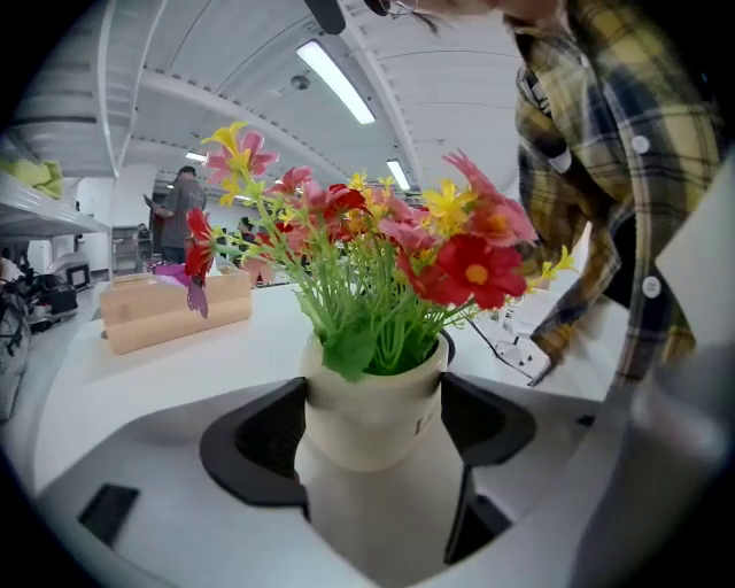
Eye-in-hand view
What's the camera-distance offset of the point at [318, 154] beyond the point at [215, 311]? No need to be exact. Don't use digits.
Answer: two hundred seventy-eight centimetres
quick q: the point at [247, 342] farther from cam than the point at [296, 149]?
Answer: no
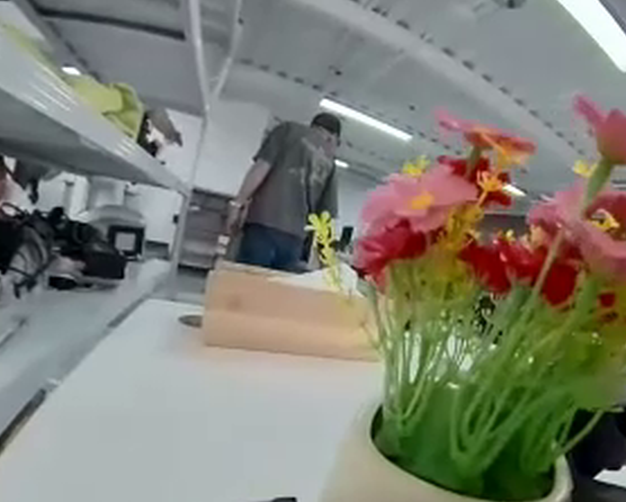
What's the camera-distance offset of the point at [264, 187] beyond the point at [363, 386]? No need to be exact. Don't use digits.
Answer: one hundred fifty-two centimetres
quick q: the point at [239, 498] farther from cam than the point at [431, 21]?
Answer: no
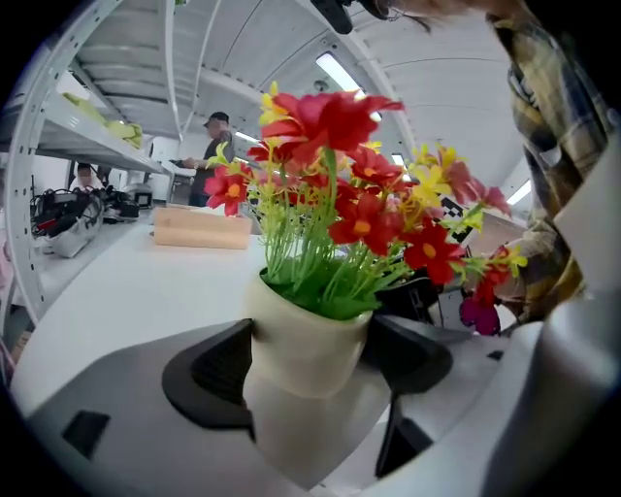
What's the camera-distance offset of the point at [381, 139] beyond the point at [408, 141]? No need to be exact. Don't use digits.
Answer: fifty-three centimetres
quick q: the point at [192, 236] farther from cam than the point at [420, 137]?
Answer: no
